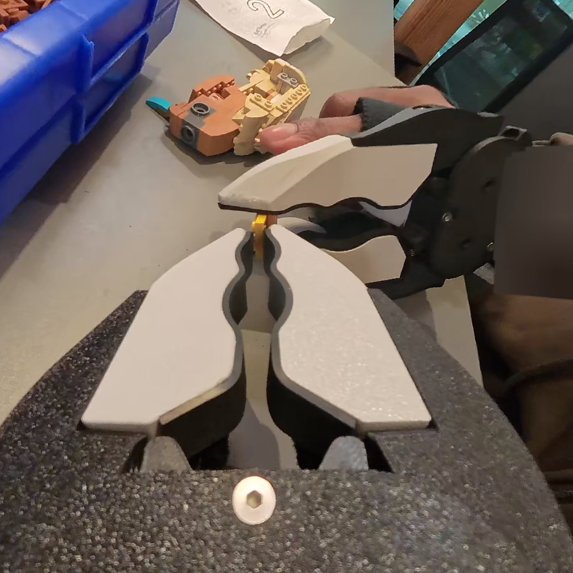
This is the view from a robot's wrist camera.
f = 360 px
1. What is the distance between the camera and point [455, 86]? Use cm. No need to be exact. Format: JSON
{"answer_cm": 133}
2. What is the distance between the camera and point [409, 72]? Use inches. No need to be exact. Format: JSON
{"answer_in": 56}
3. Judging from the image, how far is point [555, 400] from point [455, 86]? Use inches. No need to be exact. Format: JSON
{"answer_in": 57}
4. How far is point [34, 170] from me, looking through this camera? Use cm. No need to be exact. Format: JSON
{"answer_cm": 12}
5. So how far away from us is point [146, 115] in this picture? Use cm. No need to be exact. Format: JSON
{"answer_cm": 22}
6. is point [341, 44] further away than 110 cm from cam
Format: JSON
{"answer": false}
